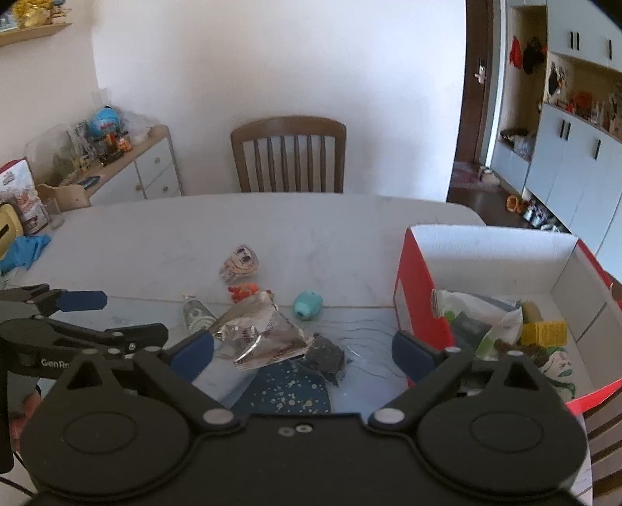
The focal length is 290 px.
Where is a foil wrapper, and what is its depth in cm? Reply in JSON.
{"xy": [261, 331], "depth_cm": 26.9}
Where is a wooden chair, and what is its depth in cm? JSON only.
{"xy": [288, 156], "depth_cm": 111.5}
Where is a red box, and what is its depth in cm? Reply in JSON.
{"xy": [412, 280], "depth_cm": 26.7}
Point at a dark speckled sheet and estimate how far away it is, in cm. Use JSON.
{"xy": [284, 389], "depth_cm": 26.8}
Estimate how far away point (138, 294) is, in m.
0.375
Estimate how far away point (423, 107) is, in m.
0.985
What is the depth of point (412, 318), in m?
0.267
